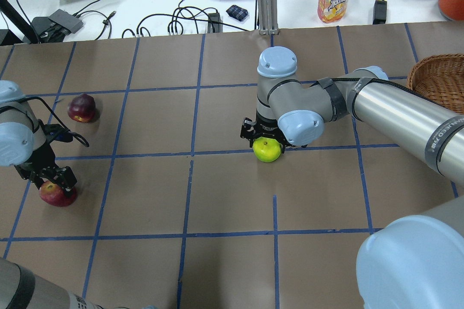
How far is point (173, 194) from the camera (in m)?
0.846
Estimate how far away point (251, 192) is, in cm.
83.3
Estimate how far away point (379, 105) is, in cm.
47.0
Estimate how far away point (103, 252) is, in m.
0.789
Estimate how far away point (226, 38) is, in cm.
107.9
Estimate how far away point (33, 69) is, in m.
1.073
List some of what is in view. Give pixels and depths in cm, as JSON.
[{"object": "orange juice bottle", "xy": [329, 11], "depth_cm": 114.6}, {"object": "black power adapter", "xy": [380, 7], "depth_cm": 117.4}, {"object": "orange bucket with grey lid", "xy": [462, 10], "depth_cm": 109.5}, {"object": "aluminium frame post", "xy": [267, 16], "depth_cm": 99.6}]
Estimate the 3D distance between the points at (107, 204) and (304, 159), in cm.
56.8
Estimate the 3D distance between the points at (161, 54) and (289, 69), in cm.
67.9
